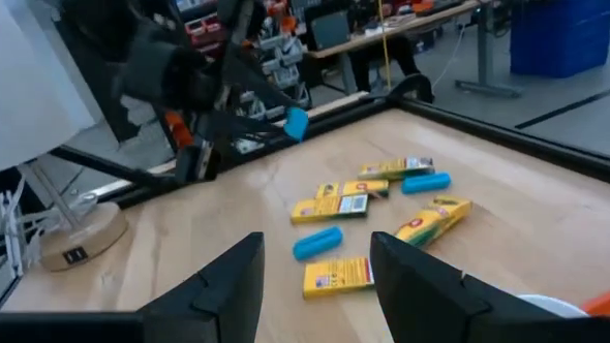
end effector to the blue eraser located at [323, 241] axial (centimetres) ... 22.9
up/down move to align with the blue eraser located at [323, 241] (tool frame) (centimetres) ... 12.8 down
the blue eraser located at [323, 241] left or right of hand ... right
